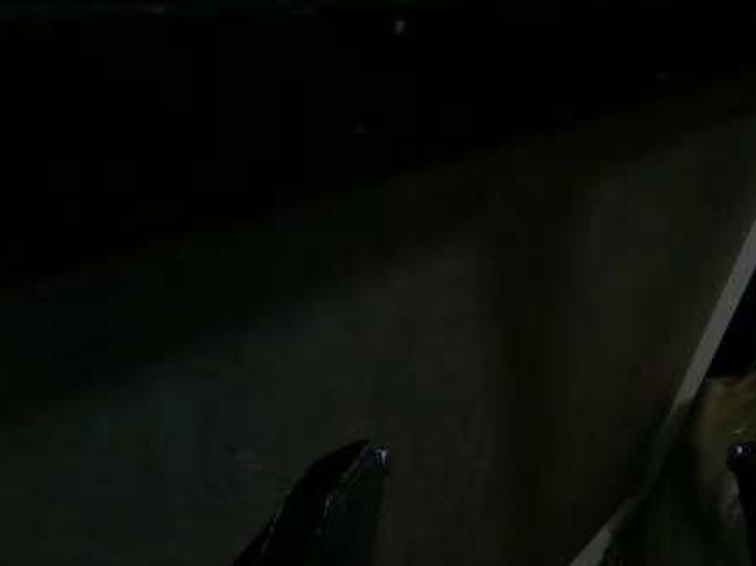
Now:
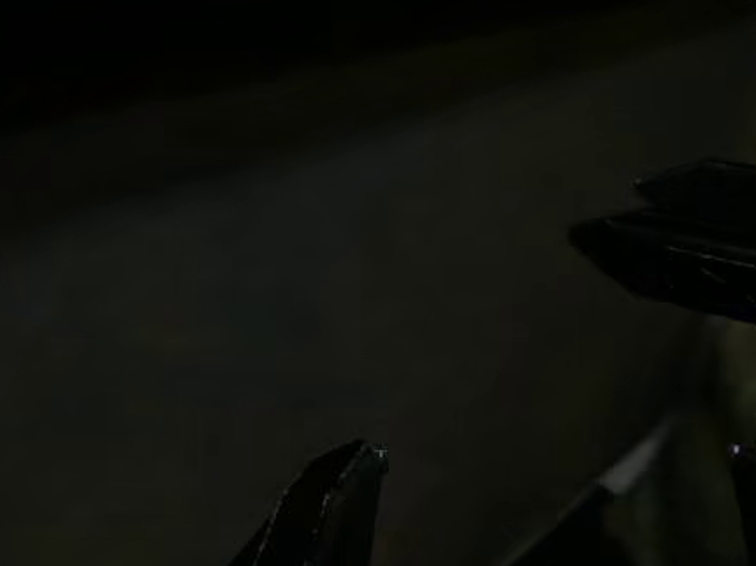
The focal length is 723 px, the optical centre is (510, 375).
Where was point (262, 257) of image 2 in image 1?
[267, 412]
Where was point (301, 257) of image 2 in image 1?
[313, 404]
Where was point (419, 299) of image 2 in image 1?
[430, 430]
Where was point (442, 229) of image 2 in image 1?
[464, 347]
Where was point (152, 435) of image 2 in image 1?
out of view
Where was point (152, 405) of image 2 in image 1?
out of view
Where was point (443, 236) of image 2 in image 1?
[465, 355]
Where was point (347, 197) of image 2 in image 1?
[374, 324]
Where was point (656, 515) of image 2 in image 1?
out of view
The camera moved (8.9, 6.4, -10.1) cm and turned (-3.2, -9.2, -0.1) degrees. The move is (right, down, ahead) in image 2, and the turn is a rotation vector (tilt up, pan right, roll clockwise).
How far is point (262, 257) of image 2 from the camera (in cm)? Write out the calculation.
Same point in image 1: (267, 412)
Lens distortion: small
With the camera's turn undone = (267, 412) rotated by (3.2, 9.2, 0.1) degrees = (391, 371)
Shift in x = 391 − 262 = 129 px
Pixels from centre = 391 − 510 = -119 px
Depth = (focal length × move right − pixels from centre × move ahead) ÷ shift = (723 × 8.9 − (-119) × (-10.1)) ÷ 129 = (6434.7 − 1201.9) ÷ 129 = 5232.8 ÷ 129 = 40.6 cm
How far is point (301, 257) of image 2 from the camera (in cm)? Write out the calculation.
Same point in image 1: (313, 404)
Lens distortion: small
With the camera's turn undone = (313, 404) rotated by (3.2, 9.2, 0.1) degrees = (434, 363)
Shift in x = 434 − 301 = 133 px
Pixels from centre = 434 − 510 = -76 px
Depth = (focal length × move right − pixels from centre × move ahead) ÷ shift = (723 × 8.9 − (-76) × (-10.1)) ÷ 133 = (6434.7 − 767.6) ÷ 133 = 5667.1 ÷ 133 = 42.6 cm
